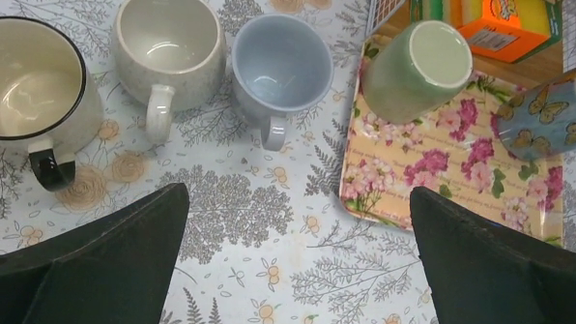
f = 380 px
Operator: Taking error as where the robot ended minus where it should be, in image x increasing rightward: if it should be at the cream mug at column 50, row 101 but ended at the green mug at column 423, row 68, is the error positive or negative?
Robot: positive
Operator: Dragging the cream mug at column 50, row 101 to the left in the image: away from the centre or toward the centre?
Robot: away from the centre
